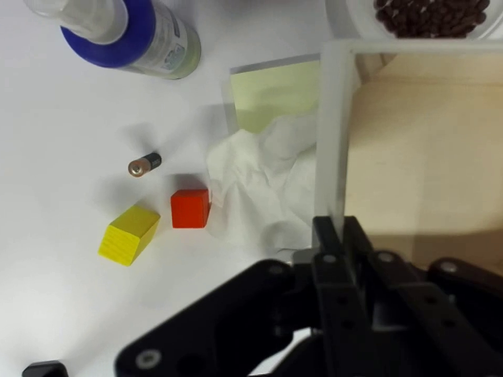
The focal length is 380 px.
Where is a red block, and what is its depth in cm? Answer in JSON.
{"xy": [188, 199], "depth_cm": 32.8}
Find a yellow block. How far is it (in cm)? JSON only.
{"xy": [130, 231], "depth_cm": 30.9}
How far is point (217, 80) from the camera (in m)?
0.33
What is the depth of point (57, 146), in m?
0.35
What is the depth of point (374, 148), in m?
0.21
